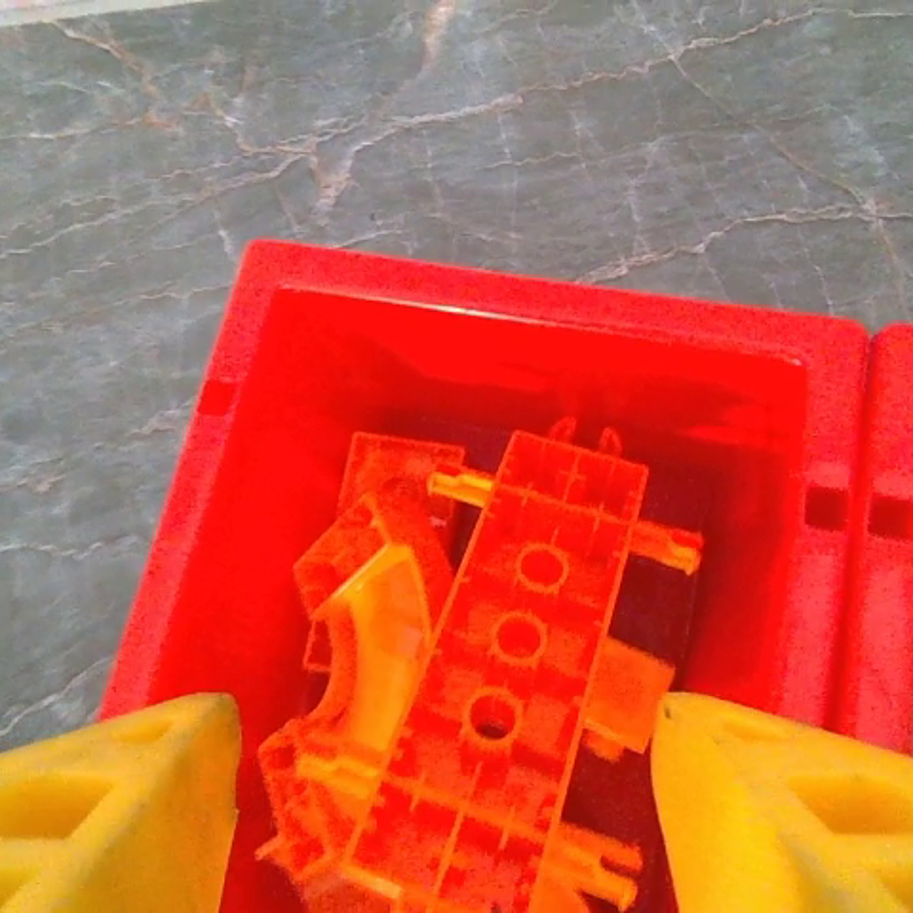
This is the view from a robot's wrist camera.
how far is the orange lego at (419, 790) in front of gripper along the direction its pointing
Answer in centimetres. Round it. Digits only. Answer: 3
For the fingers to point straight at the orange lego at (419, 790), how much horizontal and vertical travel is needed? Answer in centimetres. Round it. Digits only. Use signs: + is right and up. Answer: [-1, -5]
